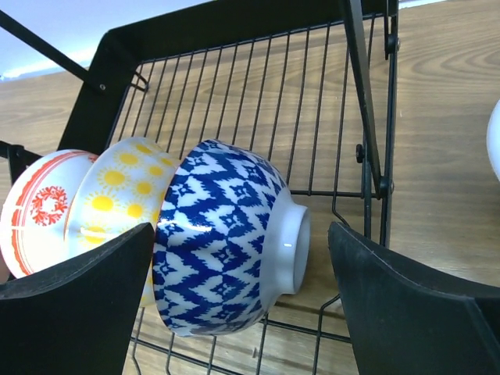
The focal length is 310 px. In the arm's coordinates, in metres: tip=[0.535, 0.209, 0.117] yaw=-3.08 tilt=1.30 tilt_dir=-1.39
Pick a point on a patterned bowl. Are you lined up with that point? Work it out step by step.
Patterned bowl: pixel (231, 246)
Where the gripper would land, going straight down: (239, 229)
Gap right in the picture ≈ 0.001 m
Gap up in the picture ≈ -0.010 m
Picture right, in the arm's axes = (cos(yaw), sin(yaw)) = (cos(-3.08), sin(-3.08)) = (-0.998, -0.062)
Picture up, in the arm's axes = (-sin(yaw), cos(yaw)) = (0.062, -0.998)
Move = gap right × picture right + gap up × picture up = 0.001 × (-0.998, -0.062) + (-0.010) × (0.062, -0.998) = (-0.002, 0.010) m
Goal = tip + move = (0.535, 0.209) + (-0.002, 0.010) = (0.533, 0.219) m
Distance to move = √((-0.002)² + 0.010²) = 0.010 m
Lined up (within 0.02 m)? 0.010 < 0.02, so yes
